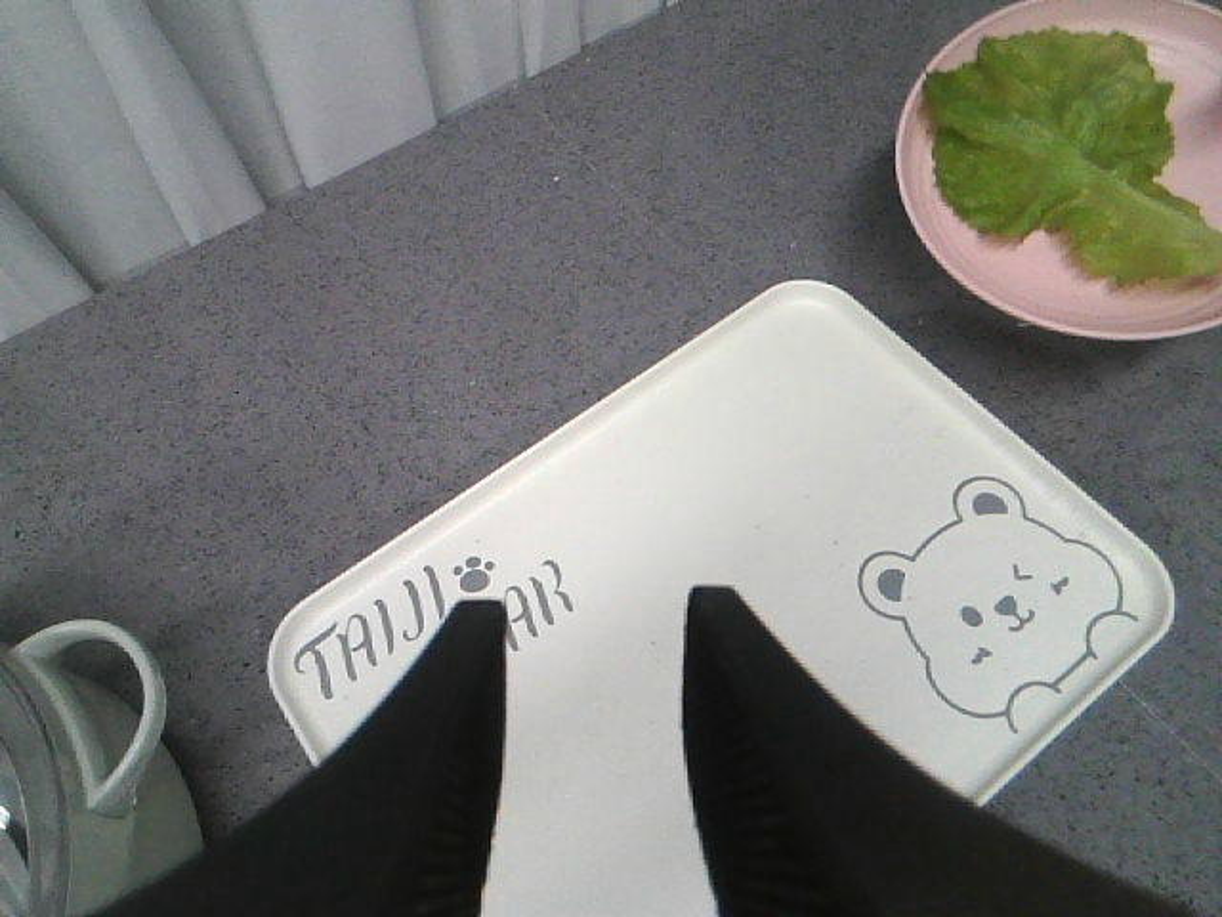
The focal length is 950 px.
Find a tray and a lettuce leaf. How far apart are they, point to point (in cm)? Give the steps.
Tray: pixel (795, 463), depth ≈ 49.8 cm
Lettuce leaf: pixel (1054, 142), depth ≈ 51.1 cm
Difference across the image ≈ 22.2 cm
Depth difference = 51.1 − 49.8 = 1.3 cm
Total distance = √(difference across the image² + depth difference²) = √(22.2² + 1.3²) = 22.2 cm
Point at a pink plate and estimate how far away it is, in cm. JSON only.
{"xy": [1028, 277], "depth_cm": 52.8}
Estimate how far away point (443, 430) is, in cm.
52.4
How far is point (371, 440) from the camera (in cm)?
52.4
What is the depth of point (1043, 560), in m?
0.464
